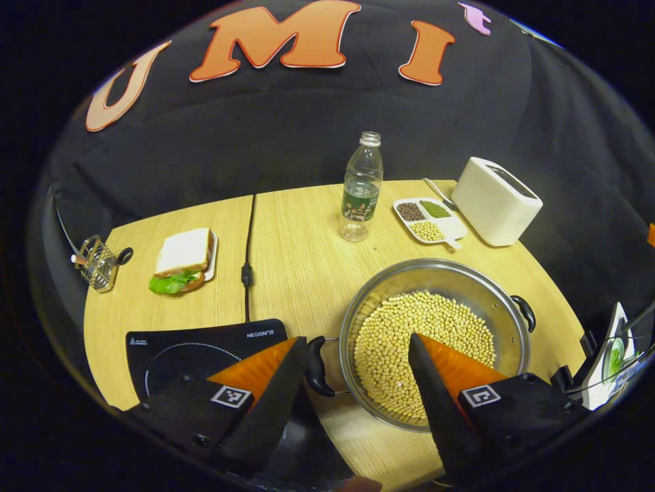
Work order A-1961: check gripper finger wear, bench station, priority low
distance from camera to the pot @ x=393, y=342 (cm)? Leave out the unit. 25.7
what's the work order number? A-1961
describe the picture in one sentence A two-fingered gripper reaches over a wooden table holding a metal pot of yellow beans, a black cooktop, a sandwich, a clear bottle, a divided tray and a white toaster, with orange letters on a black curtain behind.
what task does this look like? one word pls Cooking
